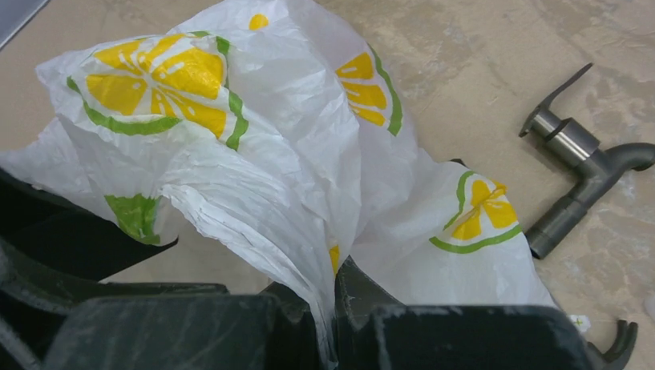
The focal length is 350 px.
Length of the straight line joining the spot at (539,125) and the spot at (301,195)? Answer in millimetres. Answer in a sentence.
That's roughly 194 millimetres.

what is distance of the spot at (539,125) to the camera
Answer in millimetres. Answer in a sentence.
The spot at (539,125) sits about 231 millimetres away.

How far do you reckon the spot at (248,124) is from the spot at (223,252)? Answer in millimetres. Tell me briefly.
Around 183 millimetres, point to point.

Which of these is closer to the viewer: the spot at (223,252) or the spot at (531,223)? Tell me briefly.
Going with the spot at (531,223).

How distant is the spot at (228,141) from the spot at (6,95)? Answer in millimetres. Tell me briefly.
Roughly 401 millimetres in a straight line.

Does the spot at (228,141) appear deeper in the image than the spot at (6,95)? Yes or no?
No

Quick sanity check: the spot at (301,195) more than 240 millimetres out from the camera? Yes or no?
No

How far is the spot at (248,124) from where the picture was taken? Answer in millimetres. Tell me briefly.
Estimated at 130 millimetres.

